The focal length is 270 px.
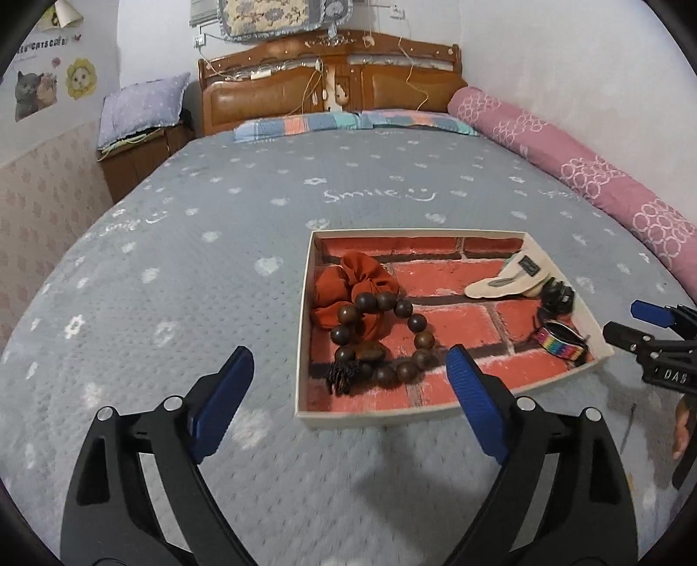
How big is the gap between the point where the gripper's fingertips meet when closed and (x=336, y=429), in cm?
10.2

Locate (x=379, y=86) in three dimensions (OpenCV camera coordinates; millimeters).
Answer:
(191, -1181, 1361)

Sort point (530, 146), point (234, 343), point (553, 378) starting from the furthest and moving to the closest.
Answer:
1. point (530, 146)
2. point (234, 343)
3. point (553, 378)

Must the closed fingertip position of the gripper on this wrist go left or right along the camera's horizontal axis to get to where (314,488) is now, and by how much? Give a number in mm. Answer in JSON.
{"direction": "left", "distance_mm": 24}

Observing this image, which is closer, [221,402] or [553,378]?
[221,402]

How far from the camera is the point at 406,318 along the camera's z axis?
27.1 cm

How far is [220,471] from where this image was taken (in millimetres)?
151

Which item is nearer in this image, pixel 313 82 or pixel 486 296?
pixel 486 296

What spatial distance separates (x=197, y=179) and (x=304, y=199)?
1.390 feet

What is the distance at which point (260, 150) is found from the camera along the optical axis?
0.889 m

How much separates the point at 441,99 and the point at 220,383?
6.134 feet

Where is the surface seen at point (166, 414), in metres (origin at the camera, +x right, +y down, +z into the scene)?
(-0.056, 0.042, 0.061)

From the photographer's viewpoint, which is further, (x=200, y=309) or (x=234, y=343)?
(x=200, y=309)

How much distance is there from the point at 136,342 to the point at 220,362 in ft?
0.413

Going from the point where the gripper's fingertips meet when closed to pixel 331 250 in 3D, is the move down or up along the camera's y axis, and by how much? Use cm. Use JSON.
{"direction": "up", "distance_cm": 7.1}

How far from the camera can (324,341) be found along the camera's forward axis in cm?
25.1

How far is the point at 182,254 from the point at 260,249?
13.8 cm

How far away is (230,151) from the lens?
937mm

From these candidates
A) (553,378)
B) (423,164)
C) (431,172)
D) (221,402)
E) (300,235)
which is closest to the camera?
(221,402)

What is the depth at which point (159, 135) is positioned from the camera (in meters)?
1.084

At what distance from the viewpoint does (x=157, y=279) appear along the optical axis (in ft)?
1.068

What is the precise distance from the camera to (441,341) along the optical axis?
0.813 feet

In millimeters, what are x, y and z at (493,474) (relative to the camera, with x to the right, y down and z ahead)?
(113, 153, 144)

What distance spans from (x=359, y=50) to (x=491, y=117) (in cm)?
93.9

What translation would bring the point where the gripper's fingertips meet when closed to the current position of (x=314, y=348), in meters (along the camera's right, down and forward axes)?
(-0.032, 0.031, 0.114)

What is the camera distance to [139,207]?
55.9 cm

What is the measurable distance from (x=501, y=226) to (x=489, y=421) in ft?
1.474
